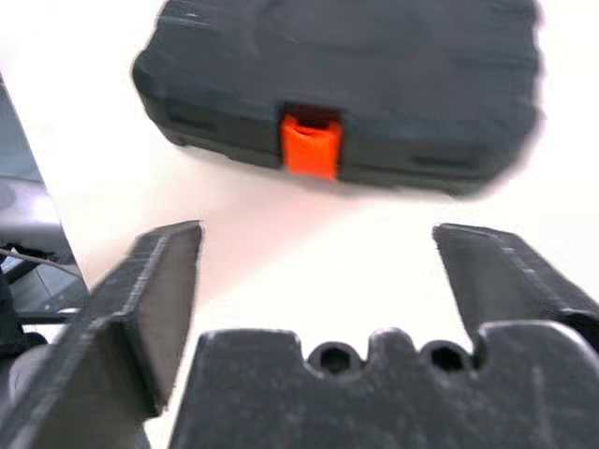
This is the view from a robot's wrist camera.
what depth is the surface at 353,313 at
Tell me briefly.
I'd say 8.1 inches.
what depth is the surface at 348,186 at
Tell me briefly.
I'd say 9.3 inches.
what depth is the surface at 263,267 at
Tell me briefly.
I'd say 8.7 inches.
what depth is the surface at 446,58 at
Tell me briefly.
I'd say 8.3 inches.
what depth is the surface at 254,150 at
Tell me briefly.
I'd say 8.8 inches.
